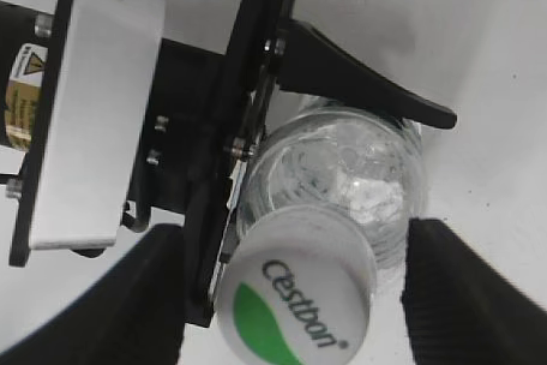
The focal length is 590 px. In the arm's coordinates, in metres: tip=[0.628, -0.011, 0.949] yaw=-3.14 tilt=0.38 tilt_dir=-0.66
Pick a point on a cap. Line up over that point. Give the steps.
Cap: at (295, 309)
Spot straight below the gripper: (296, 264)
Offset right in the image ≈ 0.011 m
Offset up in the image ≈ 0.009 m, after correcting for the viewing angle (in raw pixels, the point is below the landing spot)
Image right, in the arm's axes = (cos(yaw), sin(yaw)) = (cos(-3.14), sin(-3.14)) = (-1.000, -0.002)
Image up, in the arm's axes = (-sin(yaw), cos(yaw)) = (0.002, -1.000)
Move = offset right × image right + offset up × image up = 0.011 × (-1.000, -0.002) + 0.009 × (0.002, -1.000) = (-0.011, -0.009) m
Goal = tip + move = (0.628, -0.011) + (-0.011, -0.009) = (0.617, -0.020) m
Distance to move = √((-0.011)² + (-0.009)²) = 0.014 m
Lined up before the move (within 0.02 m)? 0.014 < 0.02, so yes
